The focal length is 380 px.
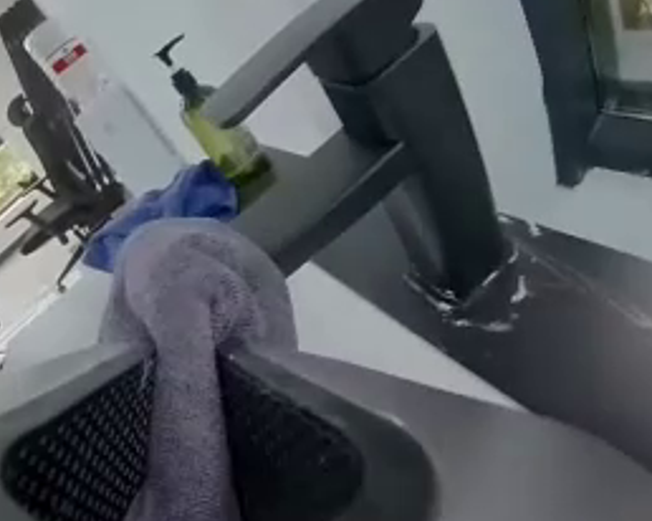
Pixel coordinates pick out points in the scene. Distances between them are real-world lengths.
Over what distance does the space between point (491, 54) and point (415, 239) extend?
34.4 centimetres

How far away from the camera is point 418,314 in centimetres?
25.1

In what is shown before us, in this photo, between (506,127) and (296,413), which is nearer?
(296,413)

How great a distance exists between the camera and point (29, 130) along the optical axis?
63.46 inches

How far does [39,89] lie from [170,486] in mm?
2550

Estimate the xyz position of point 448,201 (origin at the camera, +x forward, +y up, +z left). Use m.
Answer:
(0.186, 0.026, -0.058)

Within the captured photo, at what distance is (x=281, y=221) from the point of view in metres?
0.16

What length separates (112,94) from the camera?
1462 millimetres

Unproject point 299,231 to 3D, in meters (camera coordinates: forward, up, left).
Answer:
(0.154, 0.011, 0.010)

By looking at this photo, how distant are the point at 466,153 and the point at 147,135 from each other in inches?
71.41

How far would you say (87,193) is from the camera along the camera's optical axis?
6.494 feet

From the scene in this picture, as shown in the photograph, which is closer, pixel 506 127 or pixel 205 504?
pixel 205 504

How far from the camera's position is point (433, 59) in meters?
0.15

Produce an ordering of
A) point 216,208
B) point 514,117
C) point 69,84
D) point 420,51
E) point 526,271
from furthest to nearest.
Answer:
1. point 69,84
2. point 514,117
3. point 216,208
4. point 526,271
5. point 420,51

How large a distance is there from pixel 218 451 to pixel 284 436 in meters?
0.03

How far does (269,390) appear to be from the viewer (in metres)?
0.09

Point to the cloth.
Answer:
[180,441]

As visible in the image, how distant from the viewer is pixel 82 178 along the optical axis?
6.470 feet
